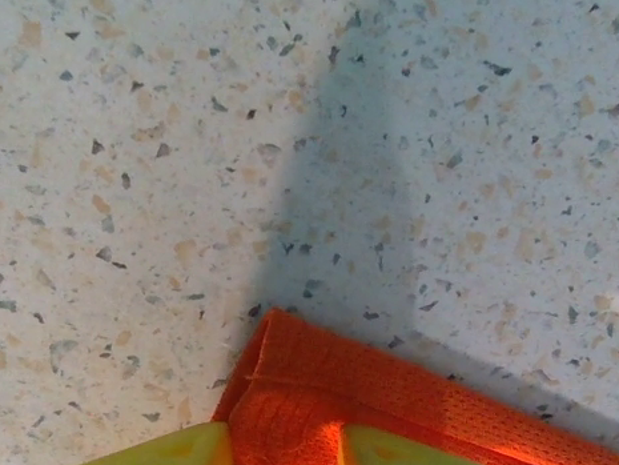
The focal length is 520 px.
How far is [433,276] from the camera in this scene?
3.73 inches

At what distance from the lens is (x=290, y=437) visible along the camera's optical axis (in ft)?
0.294

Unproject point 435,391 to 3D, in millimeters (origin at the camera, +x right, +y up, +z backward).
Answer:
(23, -29, -94)

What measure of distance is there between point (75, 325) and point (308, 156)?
4.8 centimetres

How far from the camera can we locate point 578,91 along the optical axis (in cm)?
9.6

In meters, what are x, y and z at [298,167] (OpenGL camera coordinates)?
(-0.002, 0.011, -0.087)

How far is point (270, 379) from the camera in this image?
0.087 metres

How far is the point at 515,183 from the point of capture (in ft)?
0.314

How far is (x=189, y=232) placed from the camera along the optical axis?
0.085m

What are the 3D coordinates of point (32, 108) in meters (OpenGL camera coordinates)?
(-0.043, 0.019, -0.078)

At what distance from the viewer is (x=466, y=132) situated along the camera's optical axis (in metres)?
0.093

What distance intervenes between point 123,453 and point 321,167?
0.180 feet

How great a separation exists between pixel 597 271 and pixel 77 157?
0.096 metres

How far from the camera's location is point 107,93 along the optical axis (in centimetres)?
8.0

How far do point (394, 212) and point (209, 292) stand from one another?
1.37 inches

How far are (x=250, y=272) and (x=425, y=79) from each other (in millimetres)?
44

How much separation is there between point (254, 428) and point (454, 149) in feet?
0.195

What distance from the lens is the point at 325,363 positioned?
8.9 centimetres
